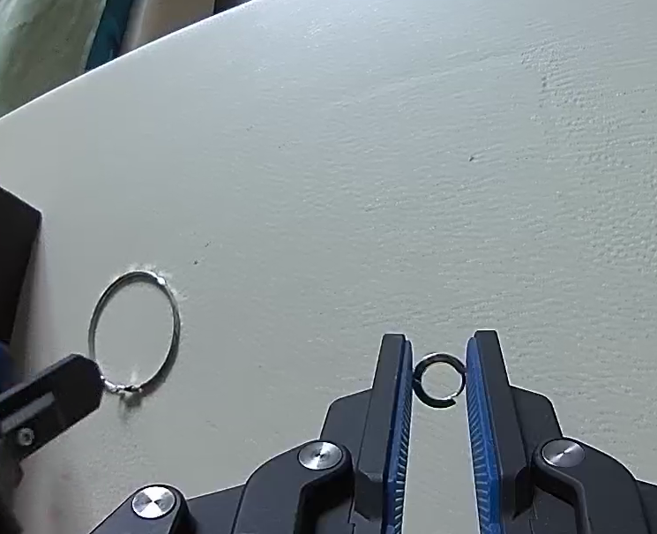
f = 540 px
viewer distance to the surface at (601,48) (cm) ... 17.0
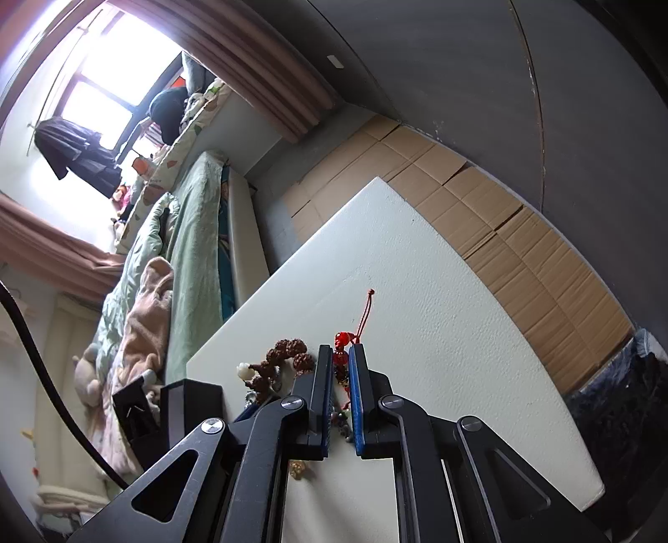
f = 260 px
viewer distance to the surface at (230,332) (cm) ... 34.0
